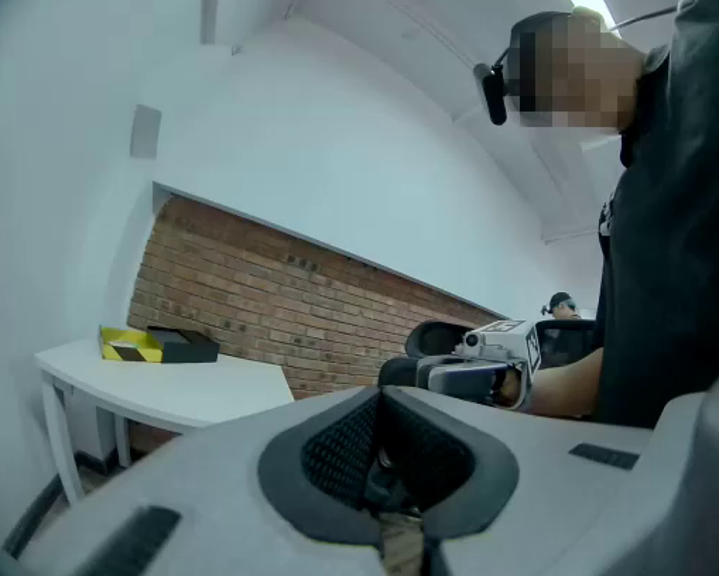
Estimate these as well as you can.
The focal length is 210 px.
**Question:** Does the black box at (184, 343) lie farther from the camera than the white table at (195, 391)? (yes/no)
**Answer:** Yes

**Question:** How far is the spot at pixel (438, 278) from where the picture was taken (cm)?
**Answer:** 138.9cm

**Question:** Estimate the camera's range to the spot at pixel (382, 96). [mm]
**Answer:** 1255mm

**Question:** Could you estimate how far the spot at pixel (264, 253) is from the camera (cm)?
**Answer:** 107.3cm

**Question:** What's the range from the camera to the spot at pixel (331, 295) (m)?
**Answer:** 1.221m

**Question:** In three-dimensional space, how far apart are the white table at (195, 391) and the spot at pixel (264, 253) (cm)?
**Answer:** 72.7cm

